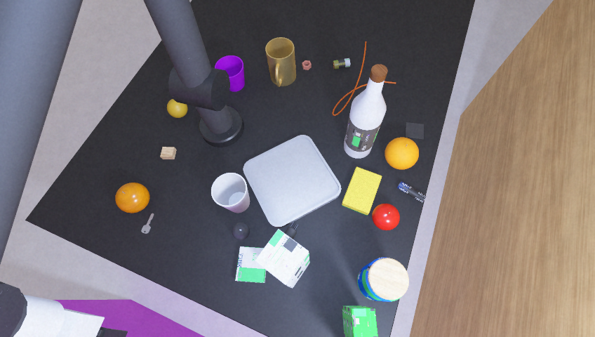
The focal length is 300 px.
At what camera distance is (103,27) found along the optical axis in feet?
6.974

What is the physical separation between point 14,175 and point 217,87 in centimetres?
41.6

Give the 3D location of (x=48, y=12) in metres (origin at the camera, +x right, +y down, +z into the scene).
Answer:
(-0.262, -0.165, 0.315)

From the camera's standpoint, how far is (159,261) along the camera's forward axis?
0.731 metres

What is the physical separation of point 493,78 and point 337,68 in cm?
89.7

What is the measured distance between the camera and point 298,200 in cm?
77.2

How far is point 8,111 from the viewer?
12.02 inches

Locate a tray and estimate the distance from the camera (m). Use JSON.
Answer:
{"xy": [291, 180], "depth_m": 0.795}

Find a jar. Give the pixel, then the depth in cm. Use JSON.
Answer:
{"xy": [383, 280], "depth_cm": 55.6}

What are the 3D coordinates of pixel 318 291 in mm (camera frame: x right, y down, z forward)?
(49, 281, 687)

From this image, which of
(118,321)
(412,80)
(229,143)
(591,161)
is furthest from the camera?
(118,321)

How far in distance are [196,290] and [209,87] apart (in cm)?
46.6

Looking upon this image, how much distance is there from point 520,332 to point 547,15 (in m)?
1.054

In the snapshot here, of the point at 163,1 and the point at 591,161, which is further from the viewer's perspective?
the point at 591,161

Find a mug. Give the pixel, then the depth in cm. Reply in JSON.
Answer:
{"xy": [281, 64], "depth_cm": 84.0}

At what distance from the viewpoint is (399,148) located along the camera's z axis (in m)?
0.738

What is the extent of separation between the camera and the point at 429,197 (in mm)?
1518

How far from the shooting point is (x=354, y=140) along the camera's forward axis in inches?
29.00

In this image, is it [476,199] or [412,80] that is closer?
[412,80]

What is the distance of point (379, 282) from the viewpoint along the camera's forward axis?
21.85 inches
